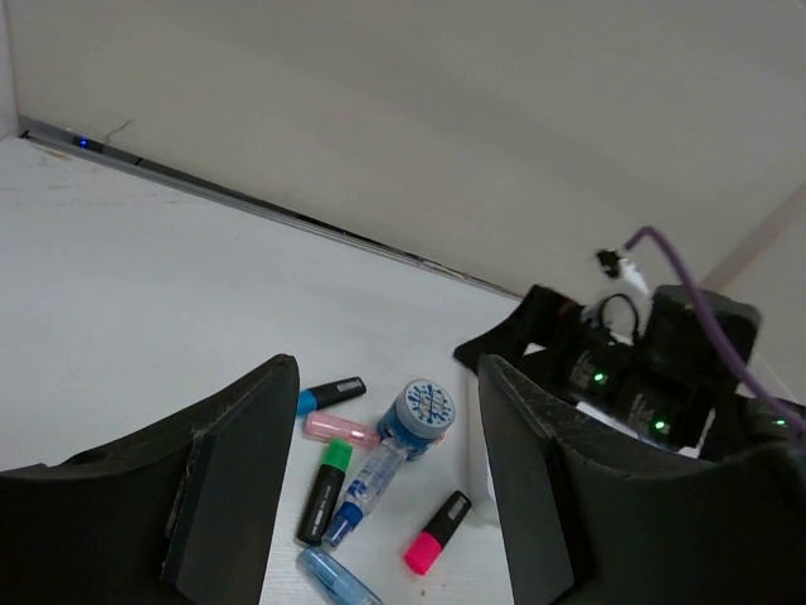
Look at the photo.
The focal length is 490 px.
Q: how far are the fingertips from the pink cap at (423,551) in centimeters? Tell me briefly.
The pink cap at (423,551) is located 38.5 cm from the end effector's fingertips.
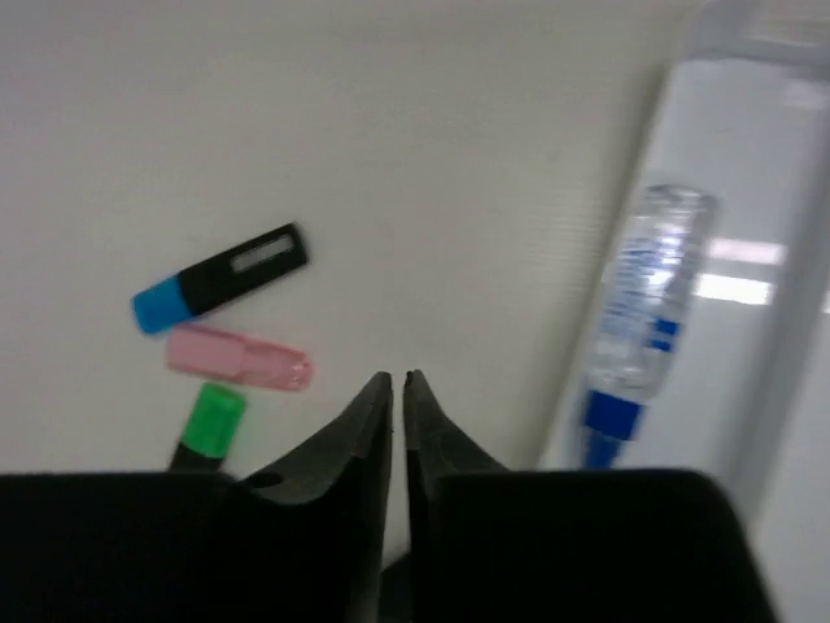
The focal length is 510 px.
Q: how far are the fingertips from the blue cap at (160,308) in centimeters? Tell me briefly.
The blue cap at (160,308) is located 18.9 cm from the end effector's fingertips.
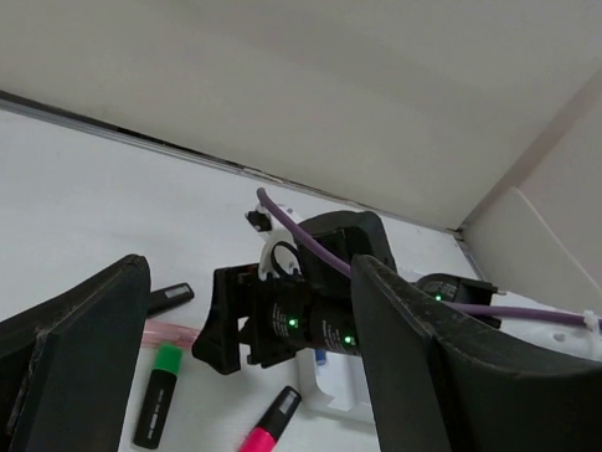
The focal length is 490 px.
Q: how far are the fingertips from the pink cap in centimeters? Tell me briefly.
The pink cap is located 39.4 cm from the end effector's fingertips.
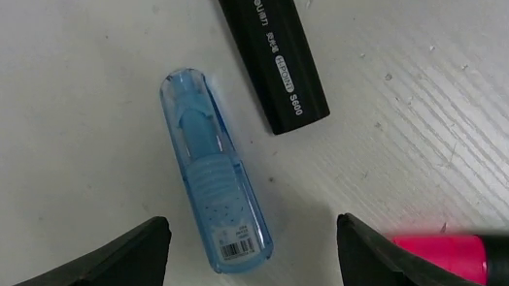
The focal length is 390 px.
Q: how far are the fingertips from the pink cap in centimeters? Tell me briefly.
The pink cap is located 7.8 cm from the end effector's fingertips.
